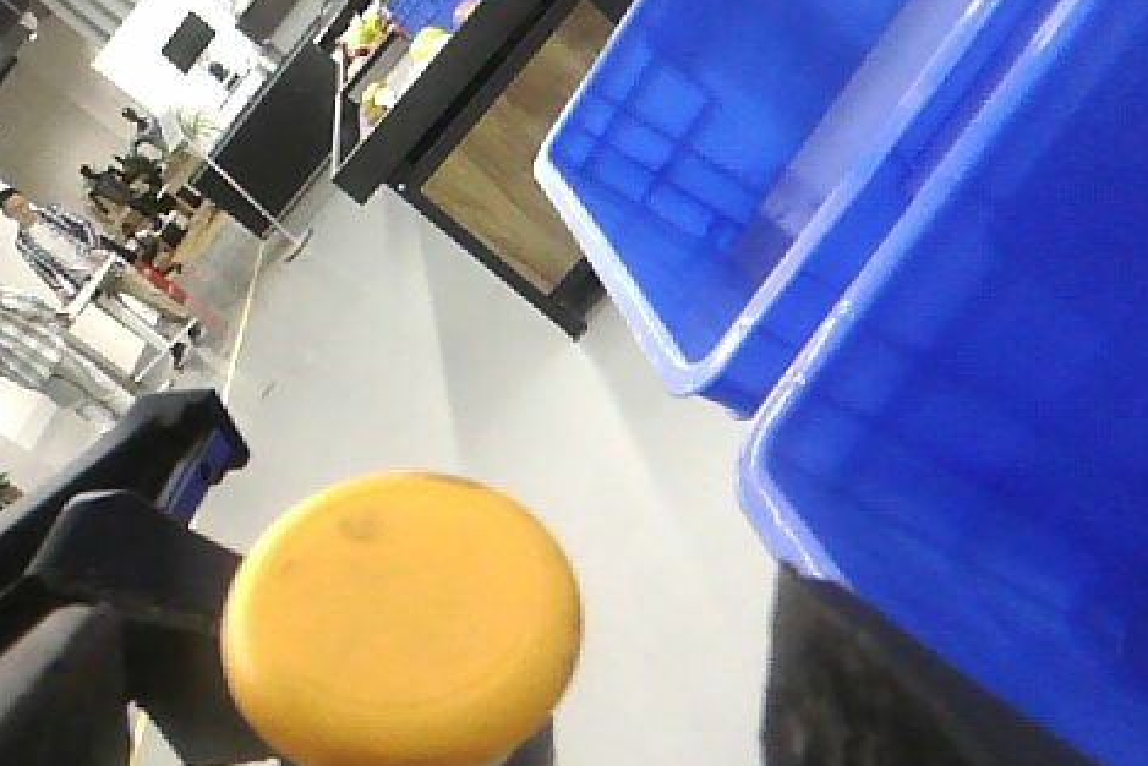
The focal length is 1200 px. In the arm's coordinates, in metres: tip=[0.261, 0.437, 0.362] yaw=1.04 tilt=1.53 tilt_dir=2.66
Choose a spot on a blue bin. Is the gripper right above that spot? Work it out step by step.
Blue bin: at (980, 451)
Going straight down, the gripper lands at: (452, 682)
Error right in the image ≈ 0.034 m
Error up in the image ≈ 0.267 m
Image right, in the arm's axes = (cos(yaw), sin(yaw)) = (cos(1.04), sin(1.04)) = (0.506, 0.862)
Image up, in the arm's axes = (-sin(yaw), cos(yaw)) = (-0.862, 0.506)
Move = error right × image right + error up × image up = 0.034 × (0.506, 0.862) + 0.267 × (-0.862, 0.506) = (-0.213, 0.164) m
Goal = tip + move = (0.261, 0.437) + (-0.213, 0.164) = (0.048, 0.601) m
Distance to move = √((-0.213)² + 0.164²) = 0.269 m
Lined up (within 0.02 m)? 0.269 ≥ 0.02, so no
